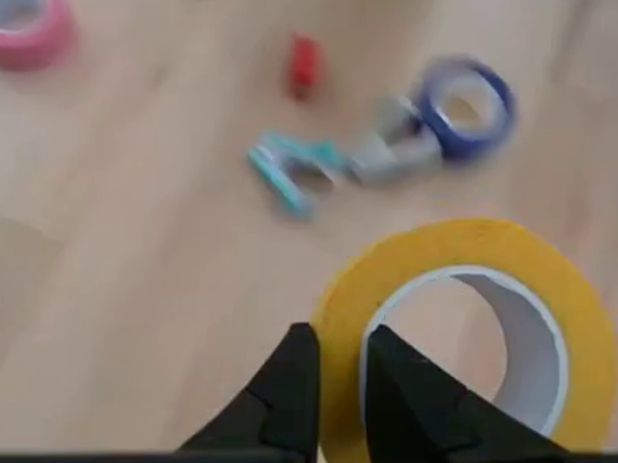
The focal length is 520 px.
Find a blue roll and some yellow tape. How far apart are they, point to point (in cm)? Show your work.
Blue roll: at (457, 77), depth: about 32.5 cm
Yellow tape: at (478, 244), depth: about 11.8 cm
Gap in the image plane: about 12.8 cm
Depth gap = 32.5 - 11.8 = 20.7 cm
Distance = sqrt(gap in the image plane^2 + depth gap^2) = sqrt(12.8^2 + 20.7^2) = 24.3 cm
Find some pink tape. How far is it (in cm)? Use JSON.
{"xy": [21, 38], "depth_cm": 30.5}
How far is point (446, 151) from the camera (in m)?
0.321
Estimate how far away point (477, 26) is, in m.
0.366
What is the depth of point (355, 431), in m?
0.104
